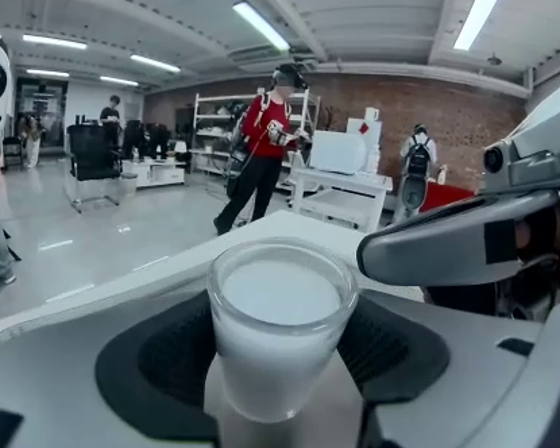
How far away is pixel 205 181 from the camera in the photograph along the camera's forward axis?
12.875 ft

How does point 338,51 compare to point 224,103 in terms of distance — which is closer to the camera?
point 338,51

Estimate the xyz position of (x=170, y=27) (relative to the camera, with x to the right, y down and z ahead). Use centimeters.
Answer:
(-184.5, -316.8, 215.4)

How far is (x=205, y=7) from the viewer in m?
1.833

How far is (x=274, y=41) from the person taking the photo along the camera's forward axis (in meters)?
2.234

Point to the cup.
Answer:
[278, 328]

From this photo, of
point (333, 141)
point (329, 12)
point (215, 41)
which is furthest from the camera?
point (215, 41)

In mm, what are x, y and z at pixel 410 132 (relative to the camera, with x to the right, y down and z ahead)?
(2287, -1488, 2941)

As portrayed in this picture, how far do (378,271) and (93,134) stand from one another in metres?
2.970

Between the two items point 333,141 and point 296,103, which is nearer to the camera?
point 333,141

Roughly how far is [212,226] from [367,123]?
2.691 meters

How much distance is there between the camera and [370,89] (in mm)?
3008

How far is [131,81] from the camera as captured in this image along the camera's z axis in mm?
3987

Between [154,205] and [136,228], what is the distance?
0.701 m

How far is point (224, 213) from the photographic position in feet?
5.688

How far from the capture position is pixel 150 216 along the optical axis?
2092mm

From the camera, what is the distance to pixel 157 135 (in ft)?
13.080

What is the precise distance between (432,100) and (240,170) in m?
3.504
